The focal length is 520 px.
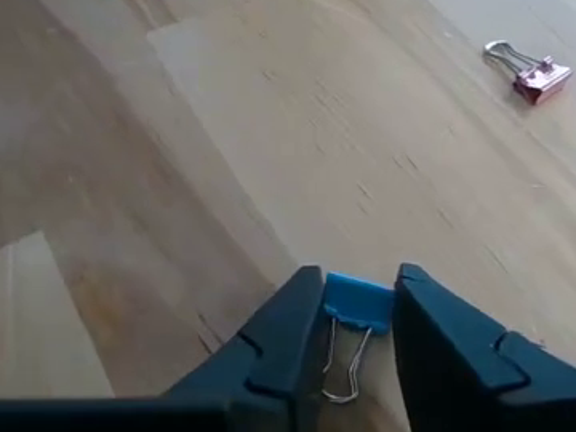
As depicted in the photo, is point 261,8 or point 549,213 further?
point 261,8

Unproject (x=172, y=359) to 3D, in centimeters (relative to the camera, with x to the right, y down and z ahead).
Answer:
(-2.0, 2.5, 9.3)

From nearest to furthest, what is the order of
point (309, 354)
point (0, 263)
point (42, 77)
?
point (309, 354) → point (0, 263) → point (42, 77)

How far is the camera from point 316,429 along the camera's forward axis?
8.5cm

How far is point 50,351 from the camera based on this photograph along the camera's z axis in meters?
0.091

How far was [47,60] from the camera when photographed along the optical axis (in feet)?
0.395

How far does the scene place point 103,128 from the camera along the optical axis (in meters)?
0.113

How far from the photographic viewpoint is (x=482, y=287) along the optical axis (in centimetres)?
10.3

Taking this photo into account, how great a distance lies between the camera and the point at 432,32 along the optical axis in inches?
5.39

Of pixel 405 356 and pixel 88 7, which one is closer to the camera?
pixel 405 356

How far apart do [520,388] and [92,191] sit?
85mm

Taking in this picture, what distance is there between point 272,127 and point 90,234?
1.75 inches

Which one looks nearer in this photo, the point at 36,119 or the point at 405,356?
the point at 405,356

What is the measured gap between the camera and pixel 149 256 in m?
0.101

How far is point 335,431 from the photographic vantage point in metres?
0.089

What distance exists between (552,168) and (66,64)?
0.115m

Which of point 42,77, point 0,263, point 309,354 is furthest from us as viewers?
point 42,77

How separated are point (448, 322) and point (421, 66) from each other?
0.246ft

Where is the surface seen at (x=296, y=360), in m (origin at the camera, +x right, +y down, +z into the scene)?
(0.001, 0.018, 0.067)

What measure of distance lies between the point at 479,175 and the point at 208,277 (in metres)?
0.063

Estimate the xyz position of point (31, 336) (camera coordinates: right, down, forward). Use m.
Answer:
(-0.044, 0.021, 0.092)

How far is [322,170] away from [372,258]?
2.2 centimetres

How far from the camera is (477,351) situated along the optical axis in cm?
7.0
